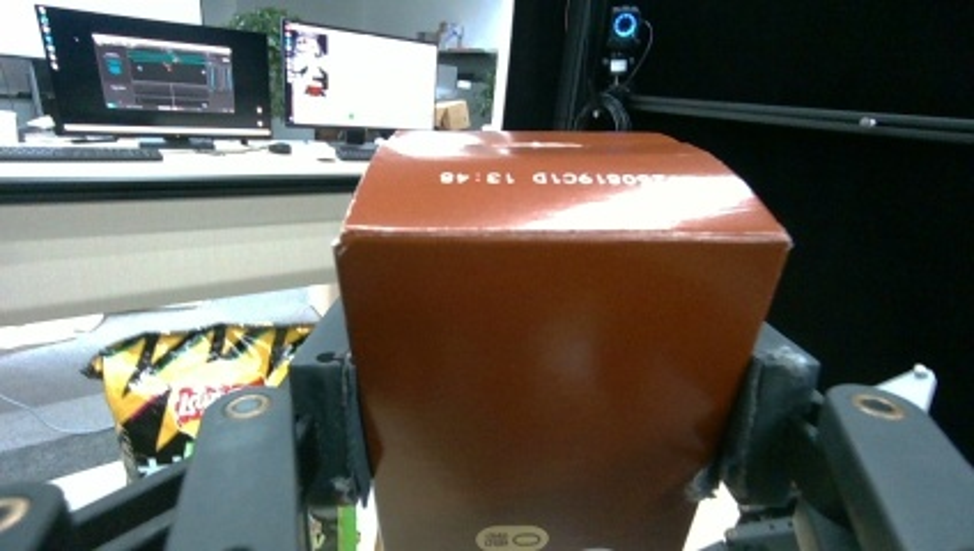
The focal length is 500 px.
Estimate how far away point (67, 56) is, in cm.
144.7
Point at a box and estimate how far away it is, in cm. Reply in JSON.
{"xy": [559, 260], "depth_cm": 6.3}
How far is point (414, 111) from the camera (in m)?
1.996
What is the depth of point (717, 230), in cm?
6.3
